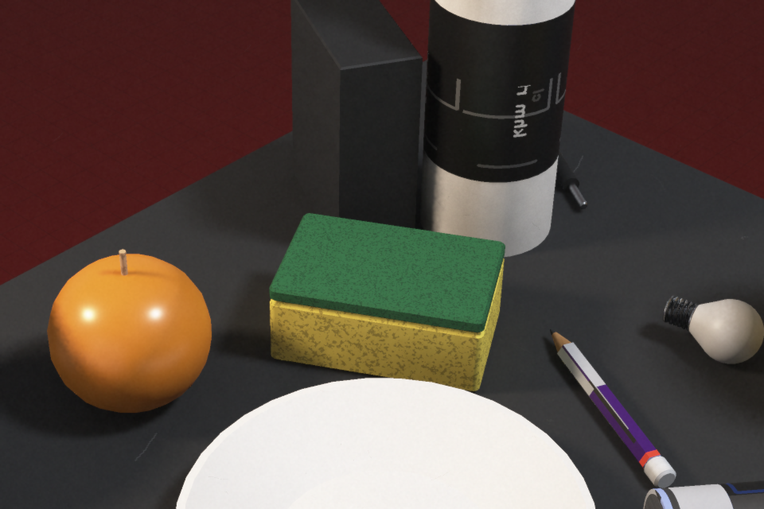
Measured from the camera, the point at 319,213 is 27 in away.
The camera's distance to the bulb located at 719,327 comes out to 24 in.
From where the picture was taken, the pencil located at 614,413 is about 23 in away.
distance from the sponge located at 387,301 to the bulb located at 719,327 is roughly 5 in
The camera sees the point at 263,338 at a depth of 24 in.
